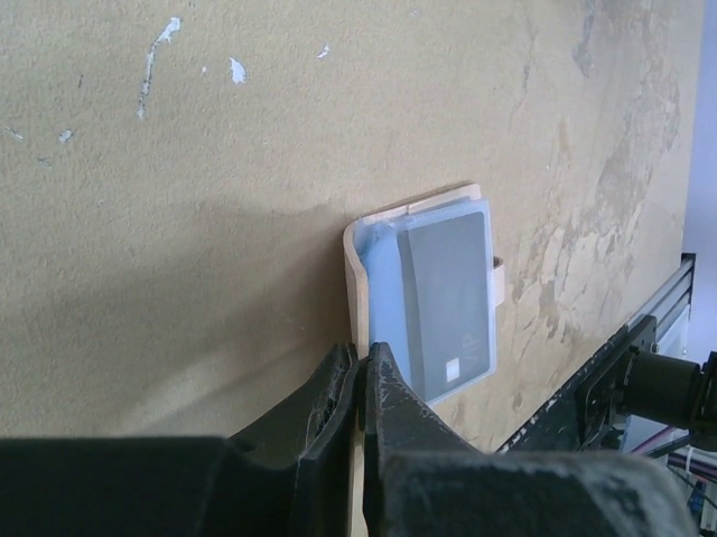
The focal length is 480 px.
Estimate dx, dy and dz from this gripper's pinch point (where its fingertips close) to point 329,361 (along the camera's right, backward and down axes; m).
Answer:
(-0.009, 0.026, -0.003)

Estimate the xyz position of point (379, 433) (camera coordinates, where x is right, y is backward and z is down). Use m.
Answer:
(0.003, -0.077, 0.027)

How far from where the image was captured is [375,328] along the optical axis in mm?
201

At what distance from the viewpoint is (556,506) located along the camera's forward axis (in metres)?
0.029

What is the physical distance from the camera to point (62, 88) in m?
0.121

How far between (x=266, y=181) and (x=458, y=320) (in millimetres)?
121

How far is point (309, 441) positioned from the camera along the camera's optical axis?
0.075m

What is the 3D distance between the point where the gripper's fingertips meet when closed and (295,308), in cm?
4.1

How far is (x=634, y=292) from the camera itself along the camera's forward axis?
0.483 meters

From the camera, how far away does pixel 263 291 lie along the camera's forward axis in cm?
16.9

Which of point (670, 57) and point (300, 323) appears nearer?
point (300, 323)

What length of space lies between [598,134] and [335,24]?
26.8 centimetres

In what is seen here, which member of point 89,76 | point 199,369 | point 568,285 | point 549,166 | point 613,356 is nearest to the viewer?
point 89,76

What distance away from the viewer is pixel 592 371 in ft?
1.358

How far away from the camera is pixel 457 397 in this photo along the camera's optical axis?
0.879ft

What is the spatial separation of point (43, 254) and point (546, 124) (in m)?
0.276

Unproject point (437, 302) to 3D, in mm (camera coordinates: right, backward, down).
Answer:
(37, -224, 16)

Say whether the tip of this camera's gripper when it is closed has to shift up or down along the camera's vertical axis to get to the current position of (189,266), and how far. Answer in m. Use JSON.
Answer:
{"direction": "up", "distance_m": 0.027}

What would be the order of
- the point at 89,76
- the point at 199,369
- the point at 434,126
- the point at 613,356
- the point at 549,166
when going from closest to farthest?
the point at 89,76, the point at 199,369, the point at 434,126, the point at 549,166, the point at 613,356

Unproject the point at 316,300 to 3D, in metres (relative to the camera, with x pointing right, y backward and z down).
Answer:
(-0.016, -0.186, 0.012)

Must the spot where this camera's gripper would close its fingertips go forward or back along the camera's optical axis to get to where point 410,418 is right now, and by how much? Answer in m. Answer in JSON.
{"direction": "back", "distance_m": 0.063}

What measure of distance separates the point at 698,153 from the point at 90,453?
2.416 feet

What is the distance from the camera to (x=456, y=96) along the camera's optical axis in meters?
0.229

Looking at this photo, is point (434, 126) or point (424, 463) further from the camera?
point (434, 126)

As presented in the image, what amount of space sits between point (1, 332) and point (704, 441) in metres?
0.454

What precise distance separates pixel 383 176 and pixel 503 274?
0.389ft

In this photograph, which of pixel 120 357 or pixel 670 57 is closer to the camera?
pixel 120 357
